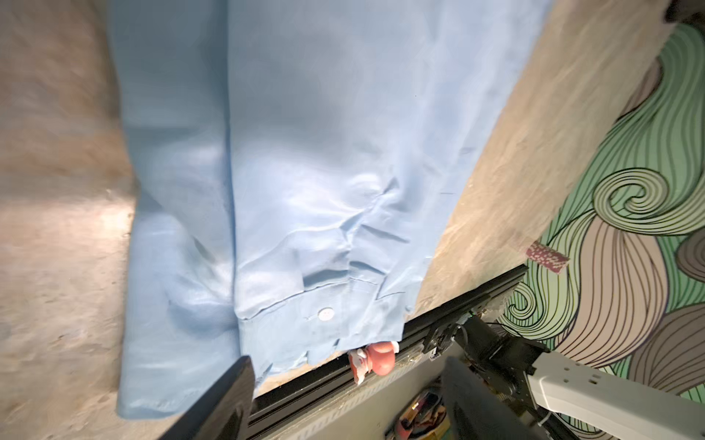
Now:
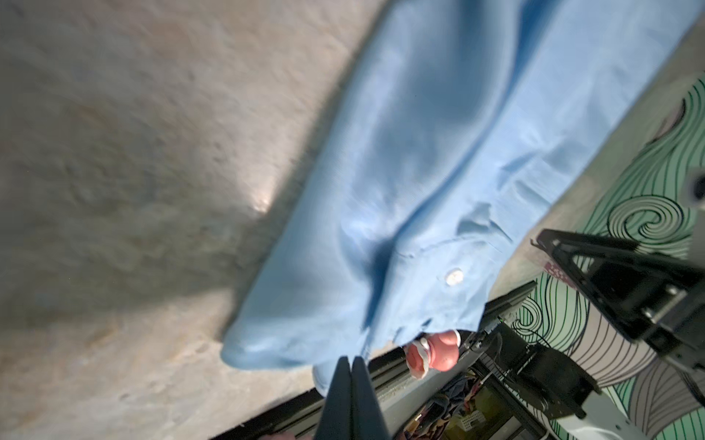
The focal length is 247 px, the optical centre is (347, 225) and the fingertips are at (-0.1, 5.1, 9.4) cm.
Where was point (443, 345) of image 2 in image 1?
[378, 354]
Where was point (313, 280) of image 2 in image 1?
[158, 356]
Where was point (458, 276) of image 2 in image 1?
[330, 312]
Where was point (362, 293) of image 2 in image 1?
[223, 346]
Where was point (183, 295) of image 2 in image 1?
[66, 374]
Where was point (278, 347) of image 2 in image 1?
[152, 405]
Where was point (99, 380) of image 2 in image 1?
[25, 431]
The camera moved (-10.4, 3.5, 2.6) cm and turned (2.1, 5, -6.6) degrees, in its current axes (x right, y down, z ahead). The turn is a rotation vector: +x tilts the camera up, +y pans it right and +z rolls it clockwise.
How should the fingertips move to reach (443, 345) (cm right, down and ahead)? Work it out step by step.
In image 1: (378, 354)
Lens distortion: small
With the camera's turn undone = (378, 354) rotated by (-2.1, -5, 6.6) degrees = (341, 367)
Shift in x = 341 - 443 = -102 px
Pixels from centre = 341 - 347 = -6 px
Depth = (focal length * move right - pixels from centre * move ahead) / shift = (247 * (-10.4) - (-6) * 2.6) / (-102) = (-2568.8 - (-15.6)) / (-102) = -2553.2 / (-102) = 25.0 cm
Right of the camera ≈ 9.8 cm
Down from the camera ≈ 11.4 cm
Offset = (right, down, depth) - fingertips = (9.8, 11.4, 25.0) - (-0.1, 5.1, 9.4) = (9.9, 6.3, 15.6) cm
Between the fingers? no
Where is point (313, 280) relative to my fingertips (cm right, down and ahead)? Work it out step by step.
In image 1: (158, 356)
Lens distortion: small
With the camera's turn undone = (158, 356) rotated by (-2.1, -5, 6.6) degrees = (101, 352)
Shift in x = 101 - 313 = -212 px
Pixels from centre = 101 - 347 = -246 px
Depth = (focal length * move right - pixels from centre * move ahead) / shift = (247 * (-10.4) - (-246) * 2.6) / (-212) = (-2568.8 - (-639.6)) / (-212) = -1929.2 / (-212) = 9.1 cm
Right of the camera = (x - centre x) * depth / focal length = (313 - 347) * 9.1 / 247 = -1.3 cm
Down from the camera = (y - centre y) * depth / focal length = (280 - 225) * 9.1 / 247 = 2.0 cm
Offset = (right, down, depth) - fingertips = (-1.3, 2.0, 9.1) - (-0.1, 5.1, 9.4) = (-1.2, -3.1, -0.3) cm
Between the fingers? no
